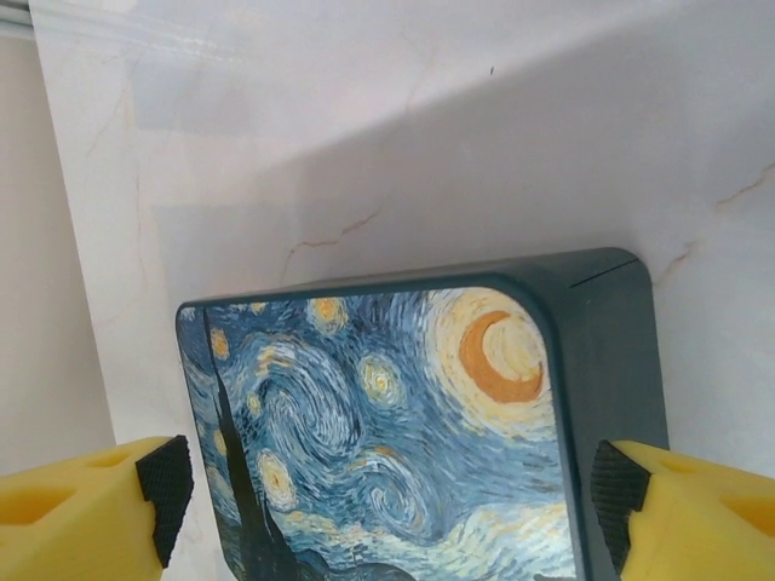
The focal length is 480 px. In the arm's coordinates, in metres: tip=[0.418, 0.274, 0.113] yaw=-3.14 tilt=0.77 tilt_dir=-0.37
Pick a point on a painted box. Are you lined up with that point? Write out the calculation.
Painted box: at (402, 426)
Going straight down, the gripper lands at: (455, 421)
Offset right in the image ≈ -0.016 m
Offset up in the image ≈ -0.007 m
Image right, in the arm's axes = (cos(yaw), sin(yaw)) = (cos(-3.14), sin(-3.14)) = (-1.000, -0.002)
Image up, in the arm's axes = (-sin(yaw), cos(yaw)) = (0.002, -1.000)
Move = offset right × image right + offset up × image up = -0.016 × (-1.000, -0.002) + (-0.007) × (0.002, -1.000) = (0.016, 0.007) m
New position = tip + move = (0.418, 0.274) + (0.016, 0.007) = (0.434, 0.281) m
Distance to move = √(0.016² + 0.007²) = 0.017 m
Lined up (within 0.02 m)? 0.017 < 0.02, so yes
